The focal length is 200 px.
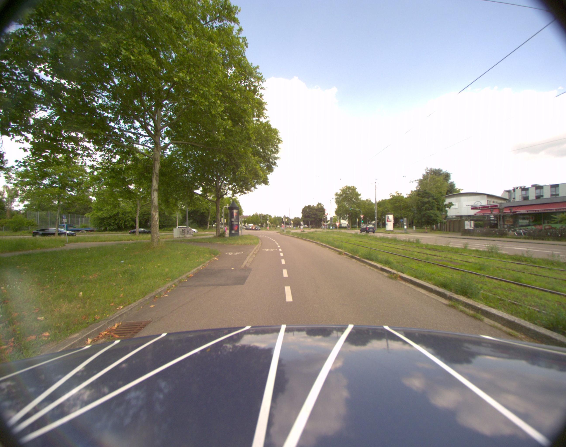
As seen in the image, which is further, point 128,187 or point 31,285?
point 128,187

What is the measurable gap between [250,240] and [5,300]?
15483 mm

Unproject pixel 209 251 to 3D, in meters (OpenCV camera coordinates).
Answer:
(-4.07, 1.41, 10.89)

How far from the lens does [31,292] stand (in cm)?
454

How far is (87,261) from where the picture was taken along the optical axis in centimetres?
836

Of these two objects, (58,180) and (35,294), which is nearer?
(35,294)

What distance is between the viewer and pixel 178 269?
22.3 ft

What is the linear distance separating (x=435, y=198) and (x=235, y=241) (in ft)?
121

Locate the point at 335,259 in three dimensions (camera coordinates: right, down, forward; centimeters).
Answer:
(233, 154, 905)

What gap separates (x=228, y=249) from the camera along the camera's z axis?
13039mm

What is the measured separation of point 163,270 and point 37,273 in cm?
361

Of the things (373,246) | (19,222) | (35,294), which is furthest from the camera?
(19,222)

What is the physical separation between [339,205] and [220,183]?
63214 mm

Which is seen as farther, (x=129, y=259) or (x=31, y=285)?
(x=129, y=259)

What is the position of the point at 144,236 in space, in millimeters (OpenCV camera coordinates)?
(-19457, 1562, 27618)

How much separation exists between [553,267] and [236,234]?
27.4m

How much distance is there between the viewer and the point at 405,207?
209 ft

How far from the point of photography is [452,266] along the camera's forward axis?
25.4 ft

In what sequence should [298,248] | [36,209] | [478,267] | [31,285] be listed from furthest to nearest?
[36,209], [298,248], [478,267], [31,285]

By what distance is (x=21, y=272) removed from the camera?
635 centimetres

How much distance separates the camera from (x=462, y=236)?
25.3 metres

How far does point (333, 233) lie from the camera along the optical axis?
33211 mm

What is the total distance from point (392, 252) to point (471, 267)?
4257 millimetres
